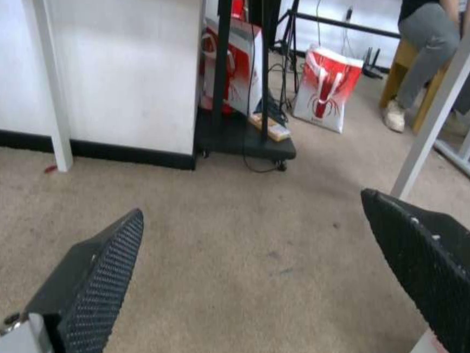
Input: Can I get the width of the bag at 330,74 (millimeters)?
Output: The bag at 330,74: about 261 millimeters.
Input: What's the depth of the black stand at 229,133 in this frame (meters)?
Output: Depth: 1.079 meters.
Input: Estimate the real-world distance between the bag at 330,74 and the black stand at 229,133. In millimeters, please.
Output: Just about 685 millimeters.
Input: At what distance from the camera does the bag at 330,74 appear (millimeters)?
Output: 1391 millimeters from the camera.
